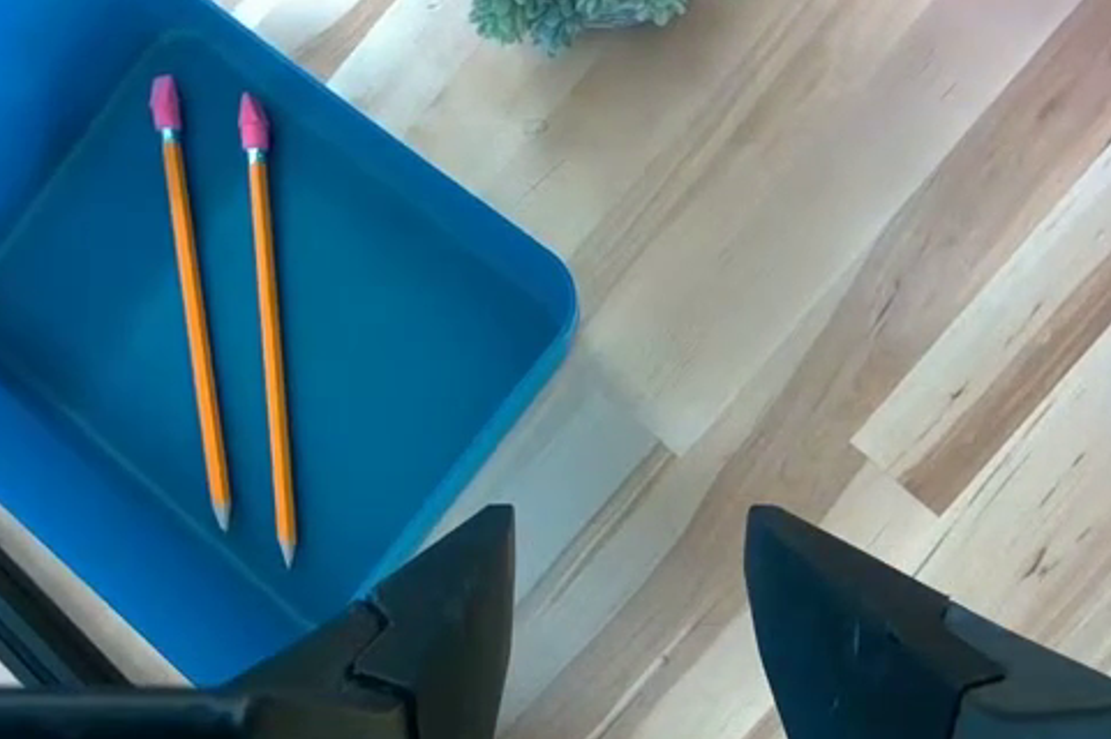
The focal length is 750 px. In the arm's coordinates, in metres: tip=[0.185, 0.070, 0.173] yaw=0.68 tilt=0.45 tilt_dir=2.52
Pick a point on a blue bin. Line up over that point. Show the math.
Blue bin: pixel (421, 338)
Going straight down, the gripper lands at: (663, 500)
Offset right in the picture ~ -0.100 m
Offset up in the picture ~ 0.067 m
Picture right, in the arm's axes = (cos(yaw), sin(yaw)) = (cos(0.68), sin(0.68)) = (0.778, 0.629)
Picture up, in the arm's axes = (-sin(yaw), cos(yaw)) = (-0.629, 0.778)
Move = offset right * picture right + offset up * picture up = -0.100 * (0.778, 0.629) + 0.067 * (-0.629, 0.778) = (-0.120, -0.011) m
New position = tip + move = (0.185, 0.070) + (-0.120, -0.011) = (0.065, 0.059) m
Length of the move = sqrt((-0.120)**2 + (-0.011)**2) = 0.121 m
Lined up before moving (within 0.02 m)? 0.121 >= 0.02, so no
